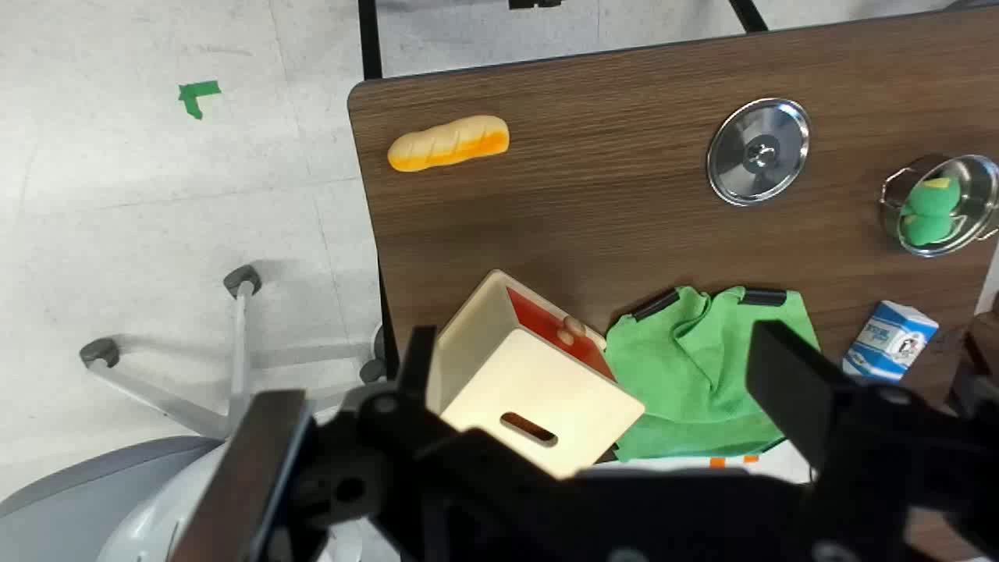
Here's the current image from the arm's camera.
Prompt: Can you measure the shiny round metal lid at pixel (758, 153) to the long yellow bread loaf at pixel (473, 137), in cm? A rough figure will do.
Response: It's about 26 centimetres.

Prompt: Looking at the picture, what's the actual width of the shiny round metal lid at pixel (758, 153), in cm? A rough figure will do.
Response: Close to 10 centimetres.

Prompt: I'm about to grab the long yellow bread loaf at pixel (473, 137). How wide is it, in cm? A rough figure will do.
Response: roughly 3 centimetres

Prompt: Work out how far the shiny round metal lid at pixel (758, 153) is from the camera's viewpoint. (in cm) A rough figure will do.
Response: About 53 centimetres.

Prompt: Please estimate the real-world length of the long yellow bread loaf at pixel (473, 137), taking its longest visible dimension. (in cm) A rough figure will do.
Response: I make the long yellow bread loaf at pixel (473, 137) about 10 centimetres.

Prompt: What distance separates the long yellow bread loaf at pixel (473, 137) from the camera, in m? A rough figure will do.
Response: 0.48 metres or so.

